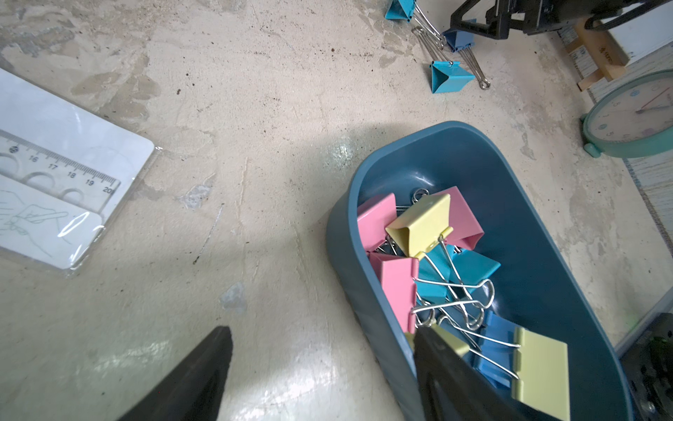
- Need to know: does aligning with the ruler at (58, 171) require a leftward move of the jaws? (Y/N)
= Y.
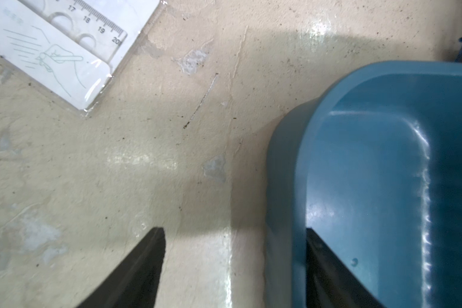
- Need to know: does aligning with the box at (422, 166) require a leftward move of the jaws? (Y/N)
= N.
